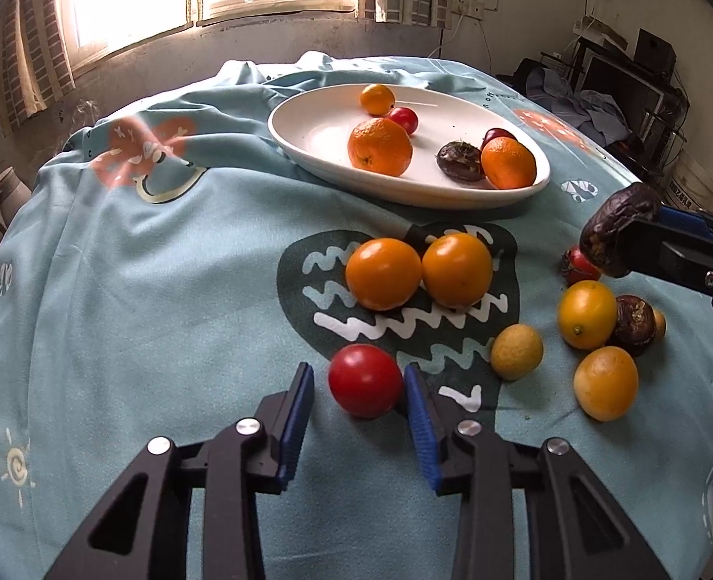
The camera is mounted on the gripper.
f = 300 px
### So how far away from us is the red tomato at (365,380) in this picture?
Depth: 10.7 centimetres.

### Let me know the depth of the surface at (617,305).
It's about 13.6 centimetres away.

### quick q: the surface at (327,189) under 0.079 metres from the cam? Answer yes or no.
no

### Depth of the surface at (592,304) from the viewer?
Around 12.2 centimetres.

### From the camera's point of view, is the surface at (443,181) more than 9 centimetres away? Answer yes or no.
yes

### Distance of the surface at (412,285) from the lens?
14.2 centimetres.

